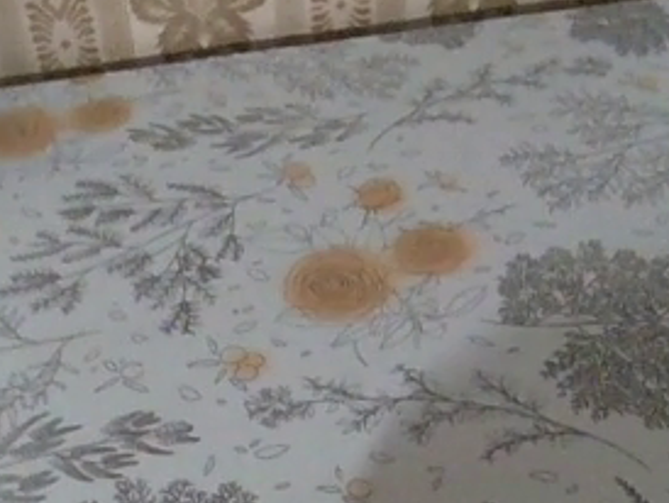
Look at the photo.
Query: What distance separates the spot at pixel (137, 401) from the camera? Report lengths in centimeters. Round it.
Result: 33cm
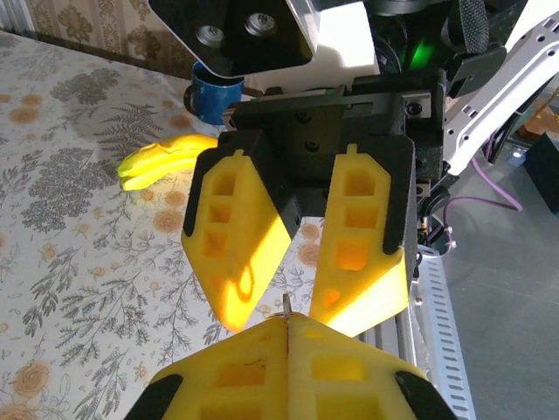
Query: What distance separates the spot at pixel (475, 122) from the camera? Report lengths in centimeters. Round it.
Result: 38cm
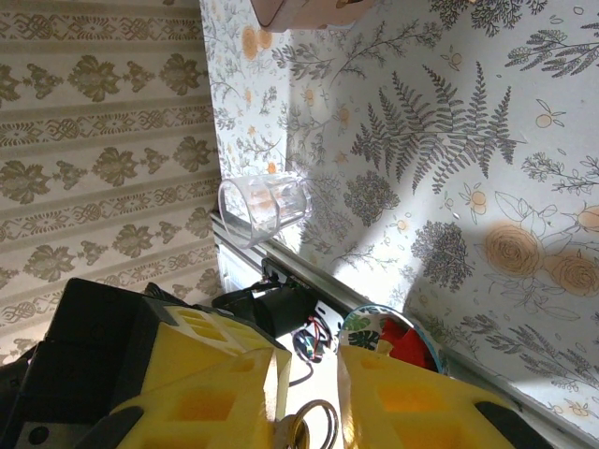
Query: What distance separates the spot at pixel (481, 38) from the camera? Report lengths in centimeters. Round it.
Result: 24cm
